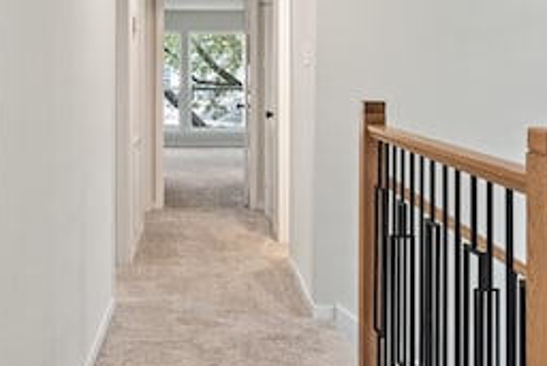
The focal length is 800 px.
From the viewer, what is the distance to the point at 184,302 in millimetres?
4177

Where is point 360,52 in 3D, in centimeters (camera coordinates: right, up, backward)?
(43, 65, -396)

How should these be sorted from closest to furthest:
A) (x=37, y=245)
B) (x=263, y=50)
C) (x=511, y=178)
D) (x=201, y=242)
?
(x=511, y=178)
(x=37, y=245)
(x=201, y=242)
(x=263, y=50)

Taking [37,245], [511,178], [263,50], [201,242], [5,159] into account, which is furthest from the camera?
[263,50]

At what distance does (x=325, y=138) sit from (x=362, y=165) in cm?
114

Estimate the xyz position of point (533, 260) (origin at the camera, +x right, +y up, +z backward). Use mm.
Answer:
(446, -129, -1440)

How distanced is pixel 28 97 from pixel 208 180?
6919 millimetres

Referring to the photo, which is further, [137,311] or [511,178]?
[137,311]

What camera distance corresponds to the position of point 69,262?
276 centimetres

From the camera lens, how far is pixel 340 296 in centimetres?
405

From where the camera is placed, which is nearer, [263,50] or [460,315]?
[460,315]

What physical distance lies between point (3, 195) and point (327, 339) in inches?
86.1

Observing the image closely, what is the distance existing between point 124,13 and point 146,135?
1737 mm

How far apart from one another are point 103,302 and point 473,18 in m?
2.28

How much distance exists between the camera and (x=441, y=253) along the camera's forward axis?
83.3 inches

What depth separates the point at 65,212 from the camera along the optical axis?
266 centimetres

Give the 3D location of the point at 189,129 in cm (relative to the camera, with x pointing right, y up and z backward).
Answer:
(-148, 94, -1375)

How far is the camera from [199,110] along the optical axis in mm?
13922

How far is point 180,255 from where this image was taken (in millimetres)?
5209

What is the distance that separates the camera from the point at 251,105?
7.06 m

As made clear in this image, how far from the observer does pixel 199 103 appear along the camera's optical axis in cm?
1390

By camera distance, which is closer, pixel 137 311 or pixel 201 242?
pixel 137 311

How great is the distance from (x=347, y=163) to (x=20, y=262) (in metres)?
2.24
